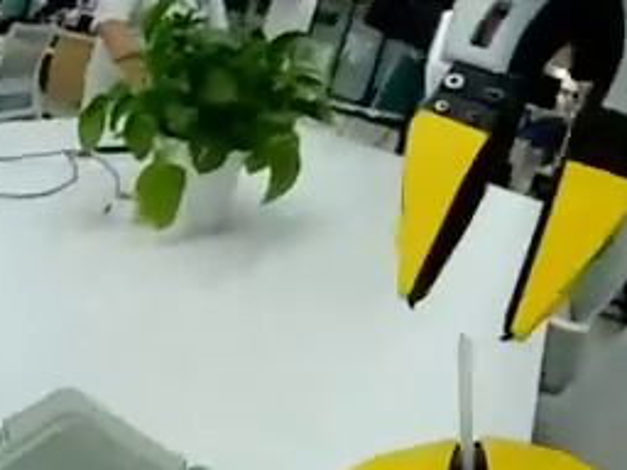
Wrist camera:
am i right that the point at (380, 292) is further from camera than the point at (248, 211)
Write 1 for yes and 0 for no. 0
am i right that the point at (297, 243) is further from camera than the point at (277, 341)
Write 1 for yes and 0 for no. 1
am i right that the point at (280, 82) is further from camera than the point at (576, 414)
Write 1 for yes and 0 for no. 1
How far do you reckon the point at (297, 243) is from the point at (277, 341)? As the crow flies, the point at (297, 243) to the point at (277, 341) is 11.4 inches.
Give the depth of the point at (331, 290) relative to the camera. The distance from the camera to the point at (331, 290) is 25.5 inches.
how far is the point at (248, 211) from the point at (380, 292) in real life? The distance separating the point at (380, 292) and the point at (248, 211) is roughly 12.0 inches.
